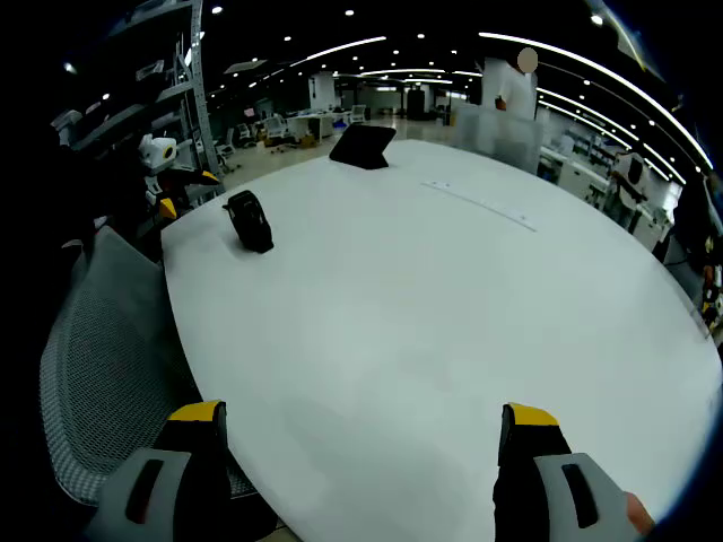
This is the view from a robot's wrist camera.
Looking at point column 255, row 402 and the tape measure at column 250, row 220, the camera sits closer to point column 255, row 402.
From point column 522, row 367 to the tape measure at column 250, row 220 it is 407 millimetres.
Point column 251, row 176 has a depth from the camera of 2627 millimetres.
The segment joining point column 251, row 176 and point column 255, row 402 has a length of 3193 millimetres.
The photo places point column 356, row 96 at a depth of 4765 millimetres.
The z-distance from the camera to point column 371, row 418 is 172 millimetres.
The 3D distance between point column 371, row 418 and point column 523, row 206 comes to 522 millimetres.
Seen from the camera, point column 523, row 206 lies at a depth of 431 millimetres.
